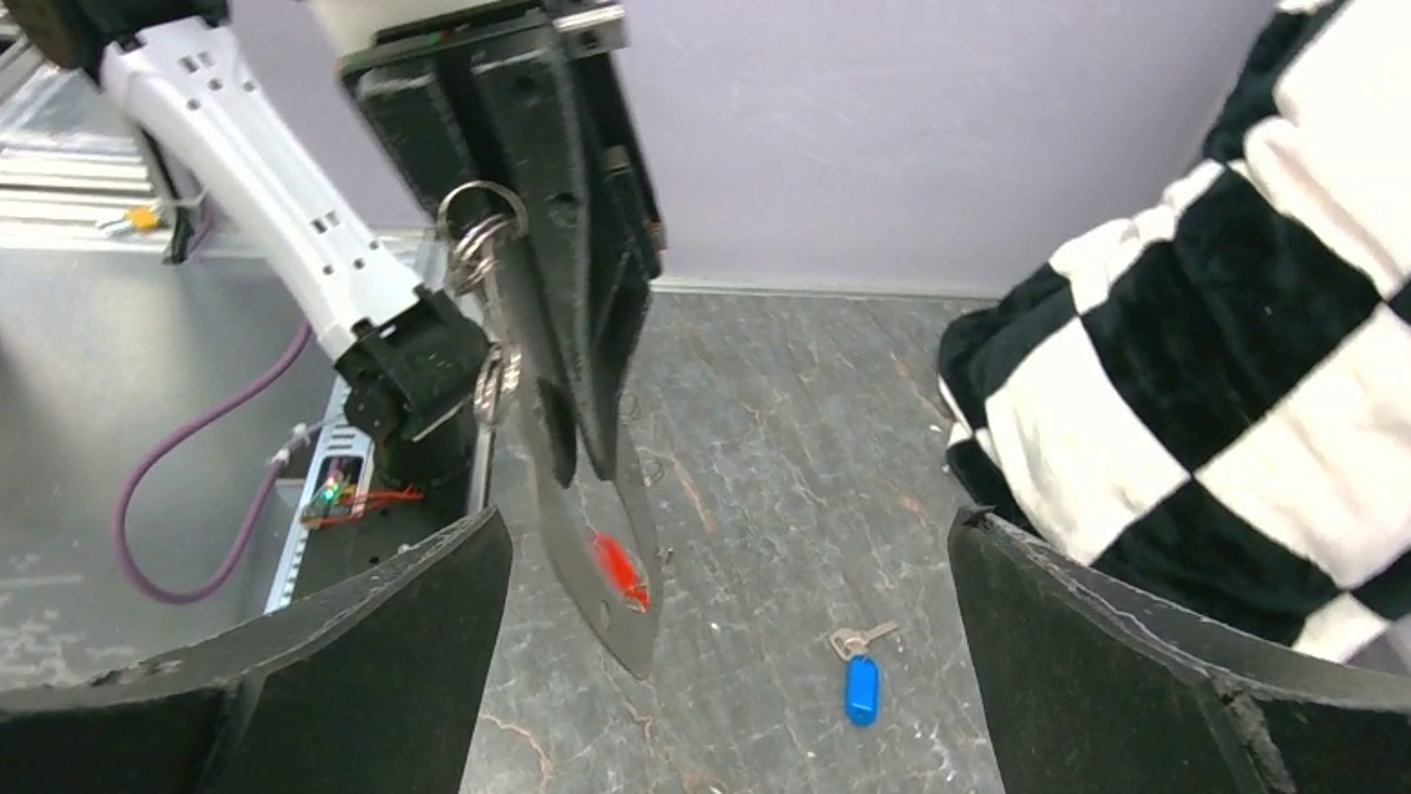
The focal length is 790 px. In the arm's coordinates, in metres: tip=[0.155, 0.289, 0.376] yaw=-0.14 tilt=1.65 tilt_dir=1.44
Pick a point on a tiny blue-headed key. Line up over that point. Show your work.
Tiny blue-headed key: at (850, 642)
Spot straight below the gripper: below the image
Gap right in the image ≈ 0.137 m
Gap up in the image ≈ 0.182 m
Image right, in the arm's axes = (cos(yaw), sin(yaw)) = (cos(-0.14), sin(-0.14)) = (0.990, -0.140)
Image up, in the arm's axes = (-sin(yaw), cos(yaw)) = (0.140, 0.990)
Move = gap right × image right + gap up × image up = 0.137 × (0.990, -0.140) + 0.182 × (0.140, 0.990) = (0.161, 0.161) m
Target = tip + move = (0.155, 0.289) + (0.161, 0.161) = (0.316, 0.450) m
Length of the move = √(0.161² + 0.161²) = 0.228 m
Lined up before moving (within 0.02 m)? 0.228 ≥ 0.02, so no
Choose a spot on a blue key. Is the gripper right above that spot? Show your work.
Blue key: at (861, 698)
Spot straight below the gripper: below the image
Gap right in the image ≈ 0.138 m
Gap up in the image ≈ 0.138 m
Image right, in the arm's axes = (cos(yaw), sin(yaw)) = (cos(-0.14), sin(-0.14)) = (0.990, -0.140)
Image up, in the arm's axes = (-sin(yaw), cos(yaw)) = (0.140, 0.990)
Move = gap right × image right + gap up × image up = 0.138 × (0.990, -0.140) + 0.138 × (0.140, 0.990) = (0.156, 0.117) m
Target = tip + move = (0.155, 0.289) + (0.156, 0.117) = (0.311, 0.406) m
Length of the move = √(0.156² + 0.117²) = 0.195 m
Lined up (within 0.02 m)? 0.195 ≥ 0.02, so no
